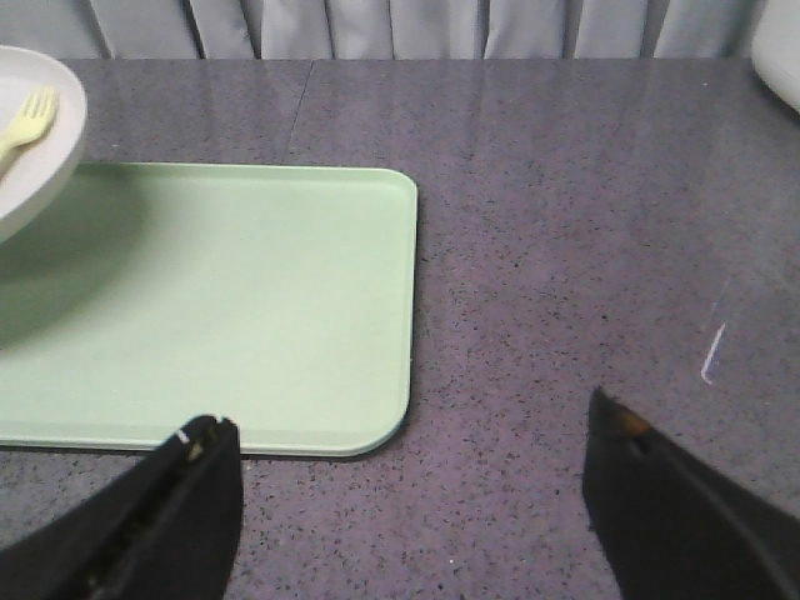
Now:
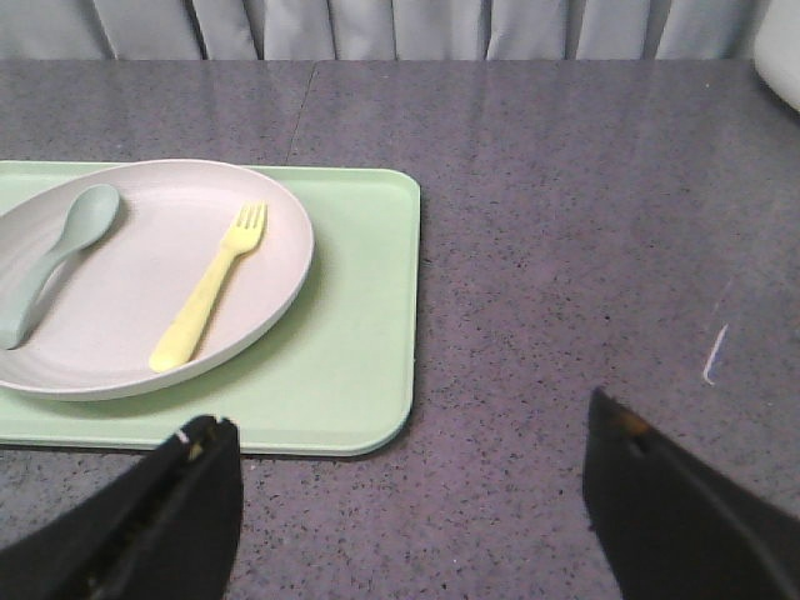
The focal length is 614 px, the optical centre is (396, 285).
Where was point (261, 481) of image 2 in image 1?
[257, 482]
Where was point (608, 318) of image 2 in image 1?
[605, 317]
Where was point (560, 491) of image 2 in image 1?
[557, 491]
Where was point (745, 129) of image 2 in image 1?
[743, 128]
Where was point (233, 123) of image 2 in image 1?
[230, 122]
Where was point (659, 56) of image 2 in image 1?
[657, 55]
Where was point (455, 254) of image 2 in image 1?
[452, 253]
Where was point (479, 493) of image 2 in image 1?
[475, 493]
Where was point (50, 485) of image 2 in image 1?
[45, 486]
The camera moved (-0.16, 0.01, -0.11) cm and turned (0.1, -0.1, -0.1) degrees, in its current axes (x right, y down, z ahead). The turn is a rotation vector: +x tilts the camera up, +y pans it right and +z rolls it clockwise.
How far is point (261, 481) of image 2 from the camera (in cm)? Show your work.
Same point in image 1: (257, 482)
Lens distortion: small
With the camera's turn undone = (257, 482) rotated by (-0.1, 0.1, 0.1) degrees = (258, 483)
Disparity in x = 258 − 261 = -3 px, too small to triangulate
Depth ≈ 30.9 cm
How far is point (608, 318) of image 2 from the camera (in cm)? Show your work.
Same point in image 1: (605, 317)
Lens distortion: small
With the camera's turn undone = (605, 317) rotated by (-0.1, 0.1, 0.1) degrees = (606, 318)
Disparity in x = 606 − 608 = -2 px, too small to triangulate
Depth ≈ 39.1 cm
